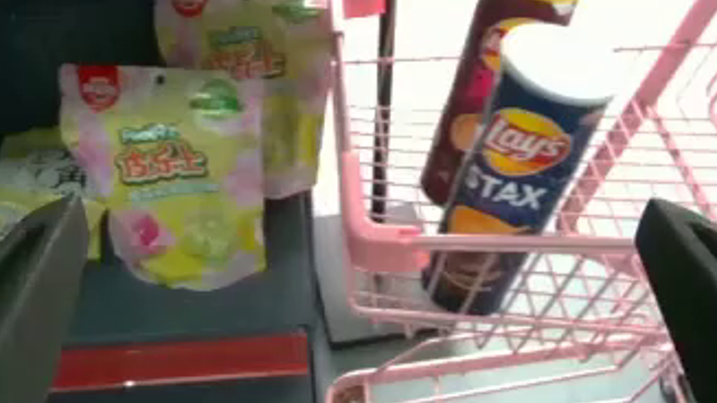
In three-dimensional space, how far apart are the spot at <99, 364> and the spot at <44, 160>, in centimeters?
25.2 centimeters

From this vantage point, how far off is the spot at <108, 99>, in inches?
22.9 inches

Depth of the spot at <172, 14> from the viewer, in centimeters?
67.8 centimeters

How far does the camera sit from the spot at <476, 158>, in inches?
17.8 inches

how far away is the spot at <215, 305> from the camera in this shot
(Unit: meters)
0.651 meters

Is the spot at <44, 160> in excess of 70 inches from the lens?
No

